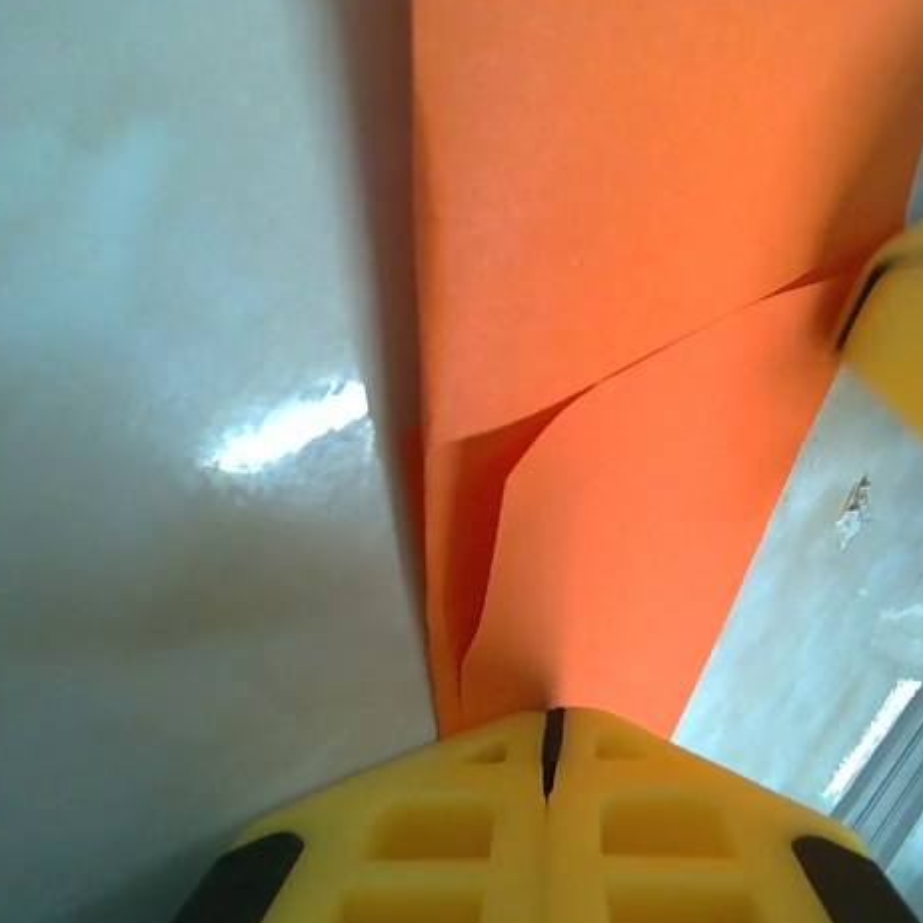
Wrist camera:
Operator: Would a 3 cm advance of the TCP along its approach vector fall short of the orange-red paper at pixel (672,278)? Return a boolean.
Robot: False
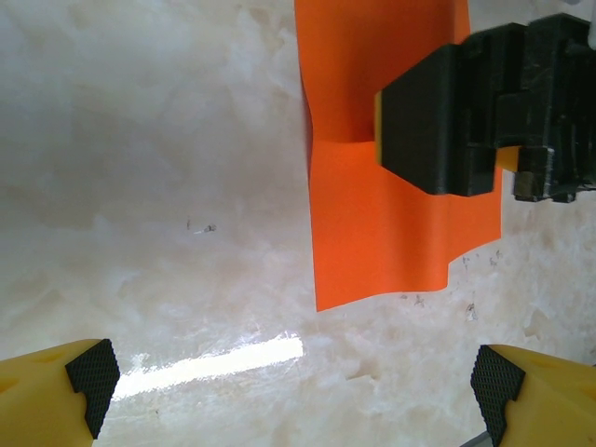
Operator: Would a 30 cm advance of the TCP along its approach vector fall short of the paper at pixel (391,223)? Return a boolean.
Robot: False
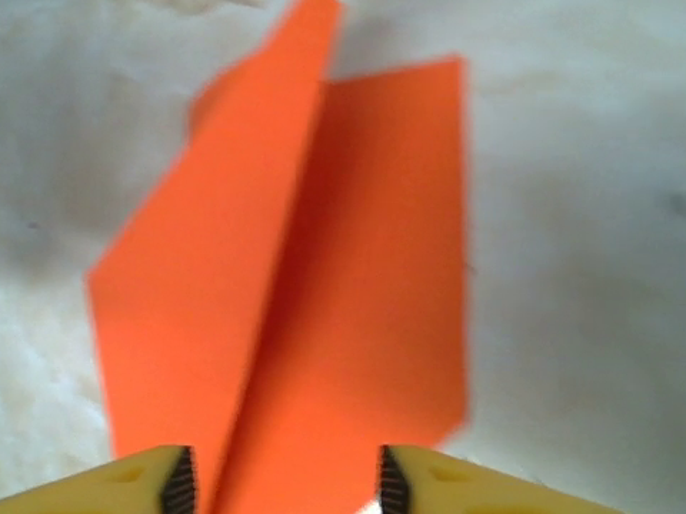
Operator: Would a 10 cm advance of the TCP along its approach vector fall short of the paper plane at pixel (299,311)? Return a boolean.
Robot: False
